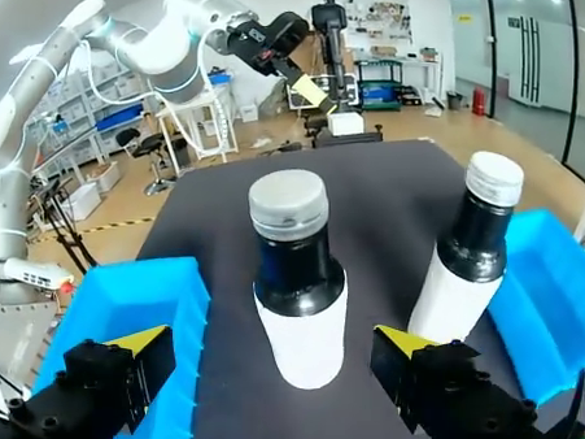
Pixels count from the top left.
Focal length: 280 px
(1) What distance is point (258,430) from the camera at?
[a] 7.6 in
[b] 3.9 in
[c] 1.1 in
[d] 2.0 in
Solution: a
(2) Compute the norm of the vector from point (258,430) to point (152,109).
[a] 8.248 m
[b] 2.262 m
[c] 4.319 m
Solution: c
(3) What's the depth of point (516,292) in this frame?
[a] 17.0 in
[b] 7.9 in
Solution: b
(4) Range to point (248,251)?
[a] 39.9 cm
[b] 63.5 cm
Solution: a
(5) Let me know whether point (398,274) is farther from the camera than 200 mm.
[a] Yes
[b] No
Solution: a
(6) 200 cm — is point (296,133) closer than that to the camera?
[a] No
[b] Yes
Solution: a
